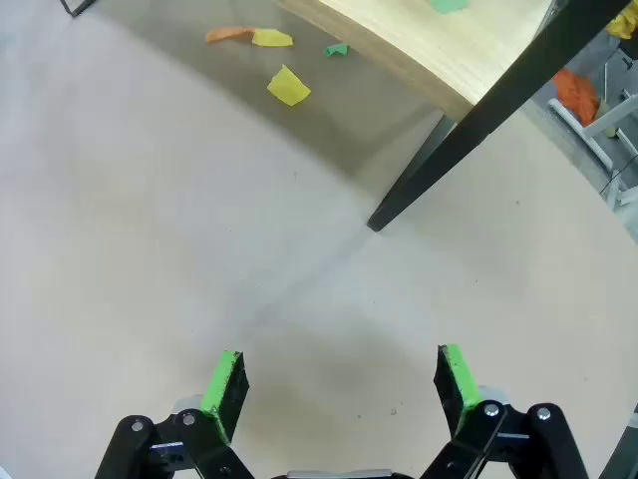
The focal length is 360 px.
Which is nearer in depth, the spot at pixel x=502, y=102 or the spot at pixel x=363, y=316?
the spot at pixel x=502, y=102
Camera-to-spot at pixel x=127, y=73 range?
0.283 m
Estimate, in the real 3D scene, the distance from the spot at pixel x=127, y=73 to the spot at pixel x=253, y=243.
0.209 m
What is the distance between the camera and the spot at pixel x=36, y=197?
0.266 m
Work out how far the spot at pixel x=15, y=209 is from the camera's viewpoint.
0.265 m
